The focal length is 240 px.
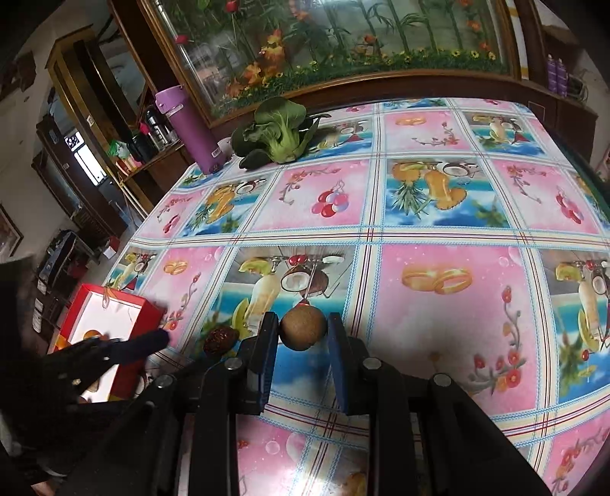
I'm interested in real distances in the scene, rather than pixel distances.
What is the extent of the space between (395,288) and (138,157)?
179.0 cm

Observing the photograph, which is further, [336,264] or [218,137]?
[218,137]

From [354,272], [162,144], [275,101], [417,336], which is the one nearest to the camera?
[417,336]

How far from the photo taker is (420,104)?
0.316 m

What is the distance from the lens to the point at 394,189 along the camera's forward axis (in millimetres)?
219

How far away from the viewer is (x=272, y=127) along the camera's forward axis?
29.6 centimetres

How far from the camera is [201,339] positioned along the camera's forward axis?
182 millimetres

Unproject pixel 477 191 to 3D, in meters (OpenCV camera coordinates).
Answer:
(0.173, -0.066, 0.179)

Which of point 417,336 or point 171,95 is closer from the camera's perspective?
point 417,336

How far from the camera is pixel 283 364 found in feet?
0.478

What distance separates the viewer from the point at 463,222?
0.164 metres

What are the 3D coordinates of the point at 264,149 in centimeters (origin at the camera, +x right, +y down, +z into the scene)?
(-5.8, -16.6, 33.0)

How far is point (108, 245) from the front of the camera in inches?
96.50

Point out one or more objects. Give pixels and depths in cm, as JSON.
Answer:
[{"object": "small round brown fruit", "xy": [304, 329], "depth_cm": 11.1}, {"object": "purple bottle", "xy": [191, 130], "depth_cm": 38.0}, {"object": "green leafy vegetable", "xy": [281, 134], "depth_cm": 30.3}, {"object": "tablecloth", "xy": [420, 229], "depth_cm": 17.6}, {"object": "dark red wrinkled date", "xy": [220, 340], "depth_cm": 16.6}]

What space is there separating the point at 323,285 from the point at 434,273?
0.083 meters

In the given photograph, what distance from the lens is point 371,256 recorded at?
177 millimetres

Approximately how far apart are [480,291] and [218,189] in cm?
38.4

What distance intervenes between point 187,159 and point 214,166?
105.4cm
